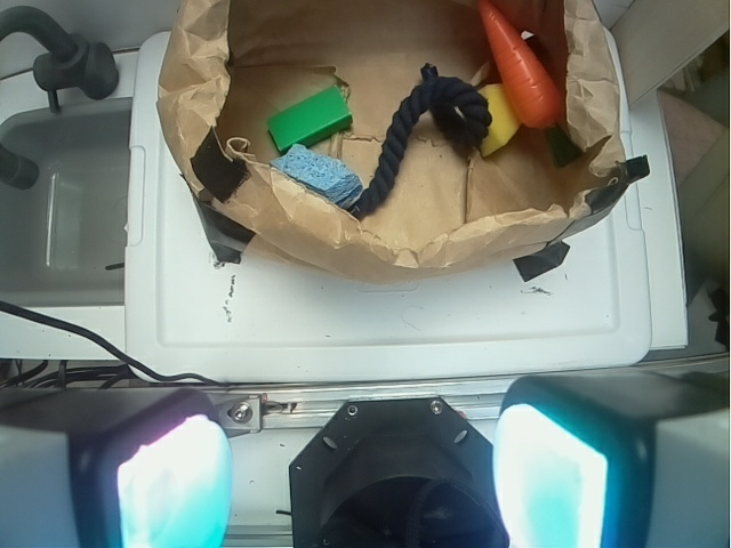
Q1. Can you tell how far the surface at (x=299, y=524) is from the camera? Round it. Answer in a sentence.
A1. The z-distance from the camera to the surface at (x=299, y=524) is 0.25 m.

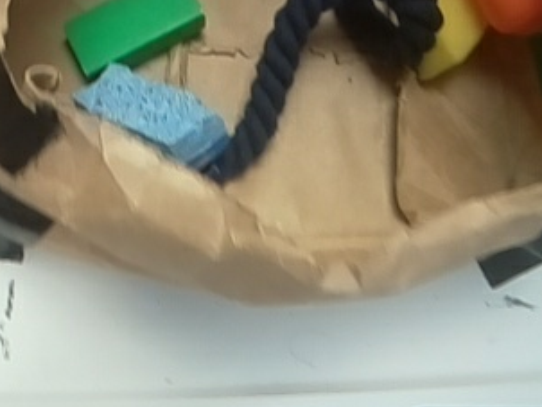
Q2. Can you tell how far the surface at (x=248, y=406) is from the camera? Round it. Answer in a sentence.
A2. The z-distance from the camera to the surface at (x=248, y=406) is 0.26 m.

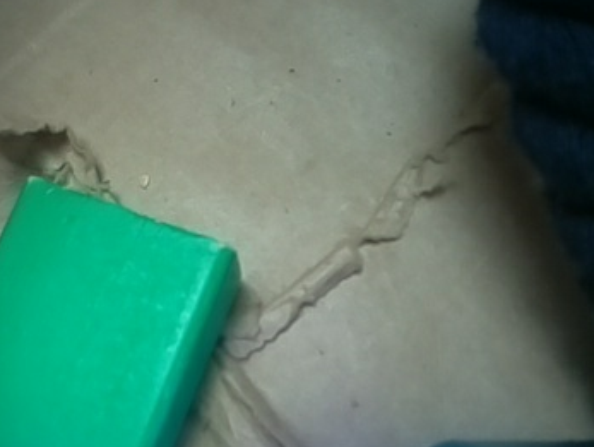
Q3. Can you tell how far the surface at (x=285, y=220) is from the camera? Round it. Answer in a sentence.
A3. The z-distance from the camera to the surface at (x=285, y=220) is 0.08 m.

